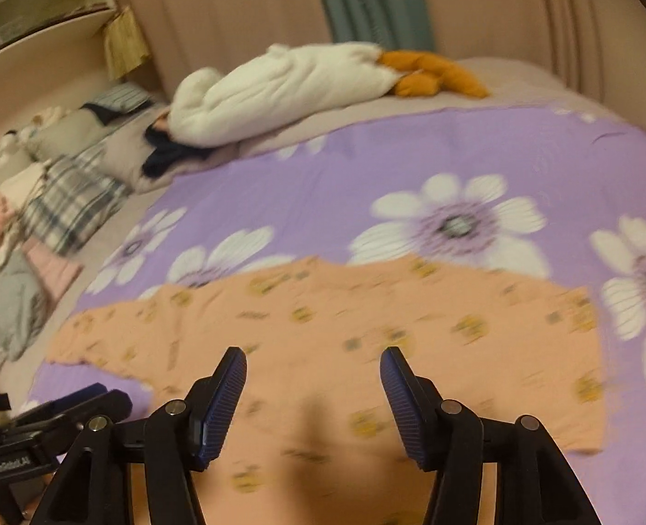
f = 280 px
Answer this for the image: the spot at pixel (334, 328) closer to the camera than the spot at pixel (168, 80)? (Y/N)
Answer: Y
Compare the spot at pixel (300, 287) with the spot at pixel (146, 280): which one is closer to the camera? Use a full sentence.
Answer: Between the spot at pixel (300, 287) and the spot at pixel (146, 280), the one more in the foreground is the spot at pixel (300, 287).
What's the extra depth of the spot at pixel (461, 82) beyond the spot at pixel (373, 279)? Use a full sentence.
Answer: The depth of the spot at pixel (461, 82) exceeds that of the spot at pixel (373, 279) by 253 millimetres.
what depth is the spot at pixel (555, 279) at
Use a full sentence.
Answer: Measured from the camera, the spot at pixel (555, 279) is 214 millimetres away.
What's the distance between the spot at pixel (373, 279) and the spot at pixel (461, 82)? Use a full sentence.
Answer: distance from the spot at pixel (373, 279) to the spot at pixel (461, 82) is roughly 599 millimetres
